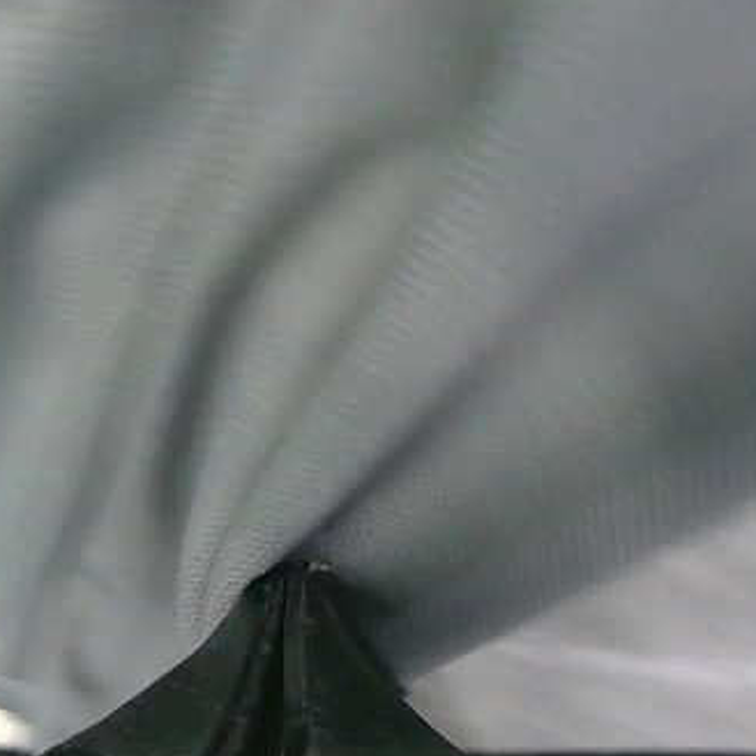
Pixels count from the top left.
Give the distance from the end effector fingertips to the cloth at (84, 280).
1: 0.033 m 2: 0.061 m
2
